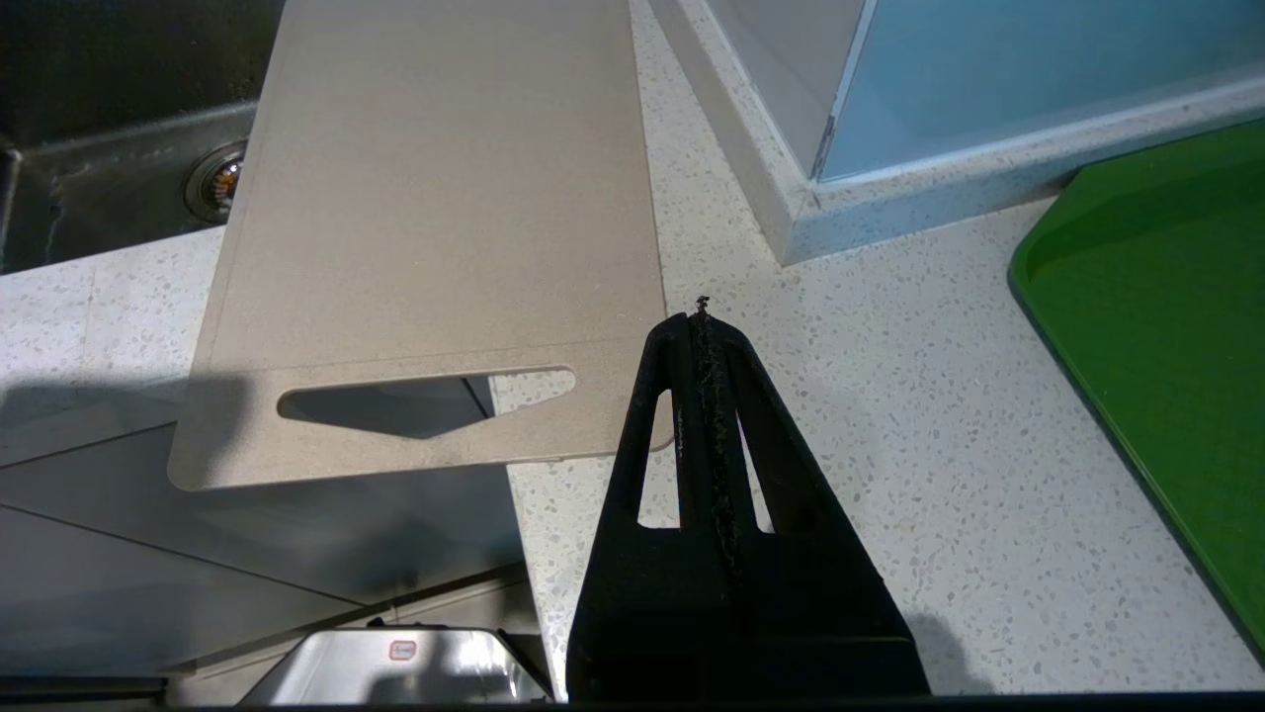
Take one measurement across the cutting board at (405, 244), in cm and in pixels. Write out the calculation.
Real span ≈ 24.9 cm
Endpoints: (223, 244), (656, 244)
Apparent span = 656 − 223 = 433 px
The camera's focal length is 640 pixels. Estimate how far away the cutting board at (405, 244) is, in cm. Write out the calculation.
Distance = focal length × real span / apparent span = 640 × 24.9 / 433 = 36.8 cm
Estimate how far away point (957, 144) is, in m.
0.323
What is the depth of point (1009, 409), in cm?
30.7
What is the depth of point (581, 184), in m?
0.375
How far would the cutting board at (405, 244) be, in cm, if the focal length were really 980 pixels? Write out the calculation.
Distance = focal length × real span / apparent span = 980 × 24.9 / 433 = 56.4 cm
